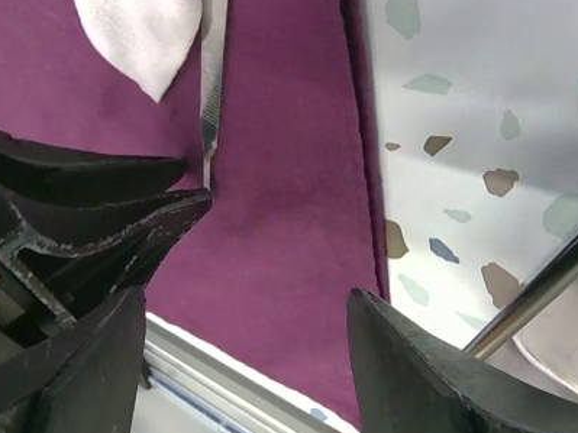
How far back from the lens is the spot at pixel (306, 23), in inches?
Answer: Looks like 6.6 in.
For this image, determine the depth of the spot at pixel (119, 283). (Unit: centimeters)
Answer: It's roughly 21.7 cm from the lens.
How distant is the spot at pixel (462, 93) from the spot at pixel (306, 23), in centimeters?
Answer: approx 4.9 cm
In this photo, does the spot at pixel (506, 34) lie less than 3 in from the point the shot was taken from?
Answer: no
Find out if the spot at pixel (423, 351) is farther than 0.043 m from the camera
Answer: yes
